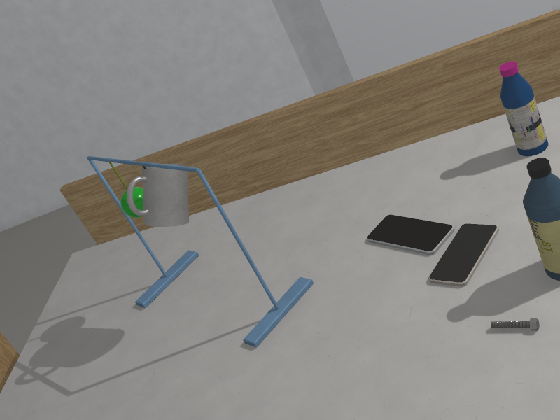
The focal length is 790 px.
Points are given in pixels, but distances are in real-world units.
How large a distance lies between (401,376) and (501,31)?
2.698 feet

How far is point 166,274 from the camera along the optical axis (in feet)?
5.247

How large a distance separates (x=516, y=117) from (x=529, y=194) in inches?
13.11

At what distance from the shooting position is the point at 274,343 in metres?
1.307

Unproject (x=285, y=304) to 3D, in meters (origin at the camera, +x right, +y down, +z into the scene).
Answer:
(0.010, 0.162, 1.359)

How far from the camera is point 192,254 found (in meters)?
1.629

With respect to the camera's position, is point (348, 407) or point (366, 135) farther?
point (366, 135)

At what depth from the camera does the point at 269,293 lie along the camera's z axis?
133.7 centimetres

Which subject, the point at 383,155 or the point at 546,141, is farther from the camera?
the point at 383,155

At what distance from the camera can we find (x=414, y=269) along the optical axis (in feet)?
4.291

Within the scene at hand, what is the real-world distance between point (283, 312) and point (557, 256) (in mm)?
463

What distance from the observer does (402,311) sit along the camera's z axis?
4.056 ft

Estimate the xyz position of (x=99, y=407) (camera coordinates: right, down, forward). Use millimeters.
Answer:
(-313, 341, 1369)

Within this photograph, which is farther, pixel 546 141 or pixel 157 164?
pixel 546 141

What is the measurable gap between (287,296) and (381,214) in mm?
248

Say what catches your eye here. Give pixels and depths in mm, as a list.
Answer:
- bottle (521,111): 1375 mm
- phone (411,234): 1374 mm
- mug (162,197): 1327 mm
- bolt (517,324): 1098 mm

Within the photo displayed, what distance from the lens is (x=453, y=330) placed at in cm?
115.8

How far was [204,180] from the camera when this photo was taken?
1220 mm
